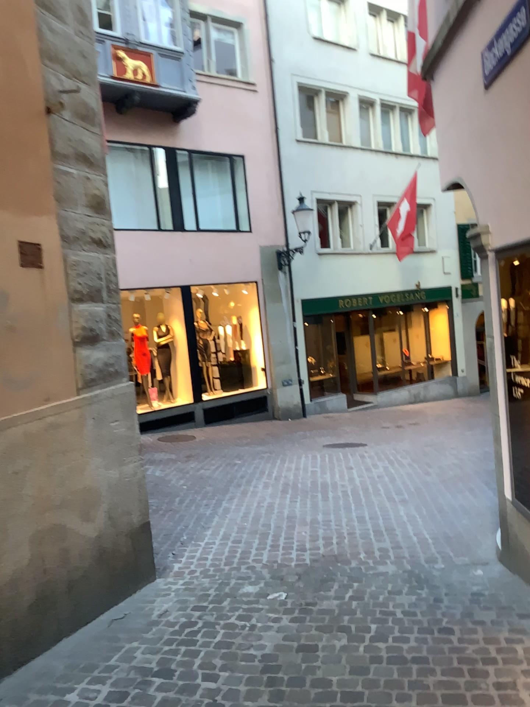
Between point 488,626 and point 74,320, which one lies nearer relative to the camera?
point 488,626

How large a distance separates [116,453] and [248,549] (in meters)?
1.36

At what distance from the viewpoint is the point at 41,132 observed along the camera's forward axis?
3.23 meters

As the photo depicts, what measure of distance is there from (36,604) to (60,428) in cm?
91

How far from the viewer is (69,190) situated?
349 centimetres

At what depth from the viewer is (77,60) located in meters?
3.67

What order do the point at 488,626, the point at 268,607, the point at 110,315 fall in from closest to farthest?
the point at 488,626
the point at 268,607
the point at 110,315

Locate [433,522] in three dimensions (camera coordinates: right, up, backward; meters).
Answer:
(1.39, -1.45, -4.82)

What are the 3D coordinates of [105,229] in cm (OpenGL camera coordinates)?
(-104, 76, -383)

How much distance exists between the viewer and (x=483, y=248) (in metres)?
3.66

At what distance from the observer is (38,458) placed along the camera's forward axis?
309 cm

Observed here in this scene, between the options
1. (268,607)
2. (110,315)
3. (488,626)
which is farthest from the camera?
(110,315)

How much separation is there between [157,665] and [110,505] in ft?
3.66

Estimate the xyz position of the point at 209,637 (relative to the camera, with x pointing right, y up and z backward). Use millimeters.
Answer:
(-284, -1538, -3090)

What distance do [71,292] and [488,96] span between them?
265 centimetres

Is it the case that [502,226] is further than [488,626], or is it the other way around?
[502,226]

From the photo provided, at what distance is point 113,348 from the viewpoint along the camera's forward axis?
383 centimetres

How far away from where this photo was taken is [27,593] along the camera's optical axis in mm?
2932

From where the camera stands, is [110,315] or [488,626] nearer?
[488,626]

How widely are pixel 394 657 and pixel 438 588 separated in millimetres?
917

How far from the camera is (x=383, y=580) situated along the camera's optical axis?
3.72 m

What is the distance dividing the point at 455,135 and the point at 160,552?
12.4 feet

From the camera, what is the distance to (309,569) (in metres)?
3.98
